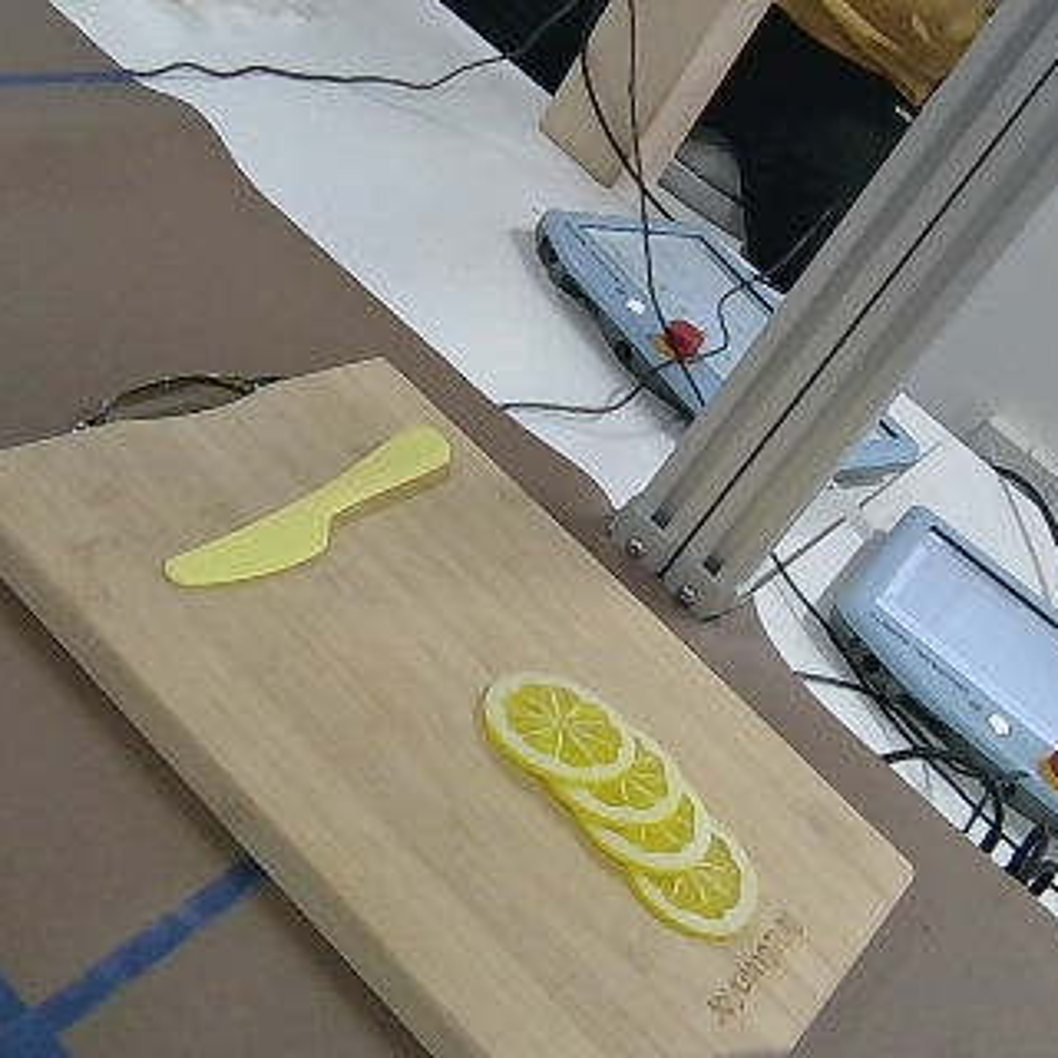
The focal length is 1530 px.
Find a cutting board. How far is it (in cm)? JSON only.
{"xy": [309, 692], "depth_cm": 52.0}
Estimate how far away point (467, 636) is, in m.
0.587
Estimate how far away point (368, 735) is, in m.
0.519
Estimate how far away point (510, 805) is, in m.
0.532
